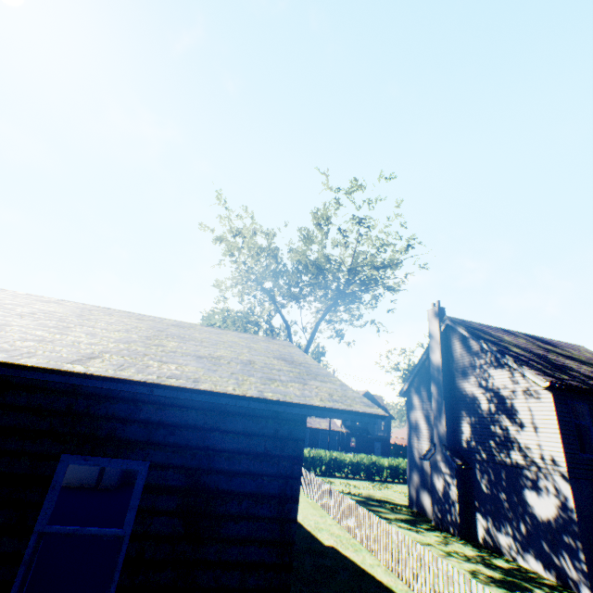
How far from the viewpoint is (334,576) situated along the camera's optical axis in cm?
915

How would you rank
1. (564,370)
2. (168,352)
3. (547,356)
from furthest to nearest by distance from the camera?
1. (547,356)
2. (564,370)
3. (168,352)

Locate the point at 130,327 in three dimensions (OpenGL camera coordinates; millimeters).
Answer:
(-3526, -658, -6285)

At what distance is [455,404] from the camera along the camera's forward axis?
55.6 feet

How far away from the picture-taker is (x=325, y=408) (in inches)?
135

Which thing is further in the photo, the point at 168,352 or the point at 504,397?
the point at 504,397

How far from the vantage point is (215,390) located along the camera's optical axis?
3.17 metres

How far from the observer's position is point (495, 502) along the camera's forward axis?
1355 cm

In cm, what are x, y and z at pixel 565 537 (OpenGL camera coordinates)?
(977, -876, -1077)

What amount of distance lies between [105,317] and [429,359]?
18953 millimetres

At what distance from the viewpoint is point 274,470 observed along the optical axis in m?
4.24

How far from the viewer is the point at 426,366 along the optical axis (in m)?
20.0

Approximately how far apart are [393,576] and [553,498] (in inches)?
278

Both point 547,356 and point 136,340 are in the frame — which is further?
point 547,356

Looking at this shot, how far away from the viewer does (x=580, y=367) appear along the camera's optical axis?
1530 cm

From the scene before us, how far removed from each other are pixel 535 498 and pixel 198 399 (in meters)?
15.6

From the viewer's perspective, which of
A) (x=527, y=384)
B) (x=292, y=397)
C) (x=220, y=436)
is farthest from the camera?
(x=527, y=384)

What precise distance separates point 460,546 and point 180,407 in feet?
52.1

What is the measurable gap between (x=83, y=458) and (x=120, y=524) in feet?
22.3

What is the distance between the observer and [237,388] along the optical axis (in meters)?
3.40

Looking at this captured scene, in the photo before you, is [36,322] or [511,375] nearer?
[36,322]

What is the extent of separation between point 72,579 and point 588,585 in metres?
15.3

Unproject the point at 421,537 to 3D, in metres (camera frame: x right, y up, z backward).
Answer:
(5.72, -11.09, -13.62)
